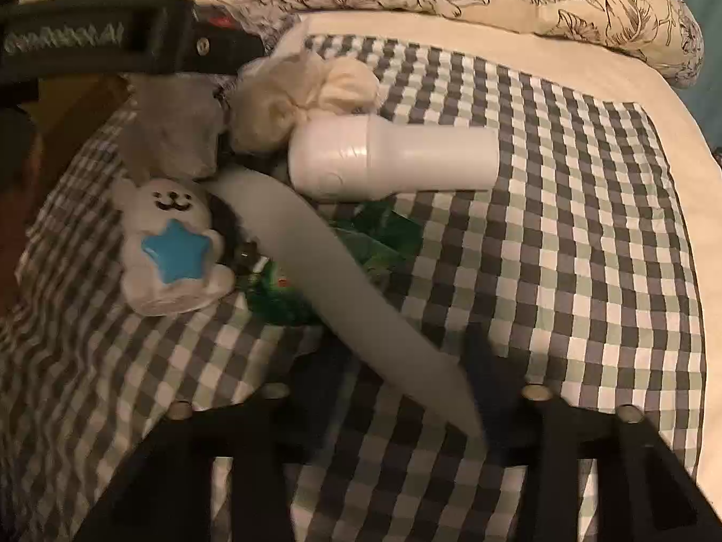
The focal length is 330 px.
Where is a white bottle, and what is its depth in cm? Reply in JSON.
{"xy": [356, 156], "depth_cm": 14.1}
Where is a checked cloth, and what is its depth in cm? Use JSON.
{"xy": [573, 260], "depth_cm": 15.0}
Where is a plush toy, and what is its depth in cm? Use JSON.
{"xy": [170, 250], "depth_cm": 10.4}
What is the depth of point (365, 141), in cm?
14.1
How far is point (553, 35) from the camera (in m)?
0.304
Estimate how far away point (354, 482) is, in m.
0.101
